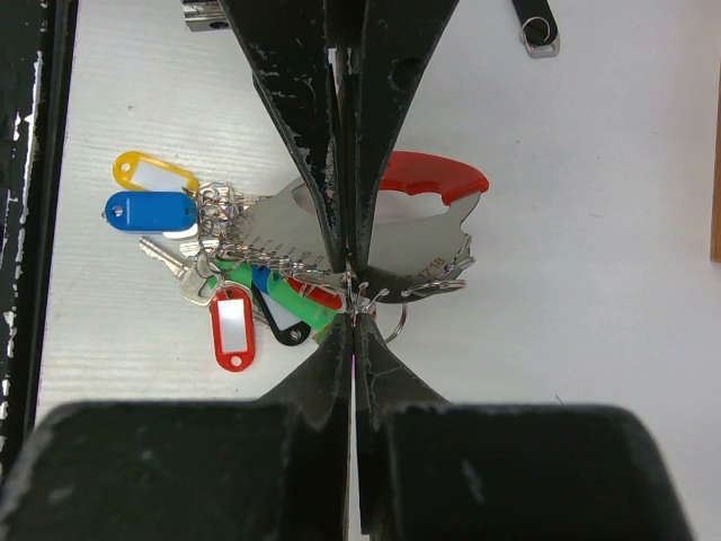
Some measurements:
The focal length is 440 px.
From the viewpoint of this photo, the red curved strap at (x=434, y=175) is 17.8 centimetres away.
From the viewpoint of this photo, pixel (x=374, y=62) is 9.6 centimetres away.
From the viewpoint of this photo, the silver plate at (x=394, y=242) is 16.5 centimetres away.
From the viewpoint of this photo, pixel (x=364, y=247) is 14.8 centimetres away.
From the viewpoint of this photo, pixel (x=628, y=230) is 28.8 centimetres away.
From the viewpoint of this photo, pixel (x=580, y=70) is 28.7 centimetres away.
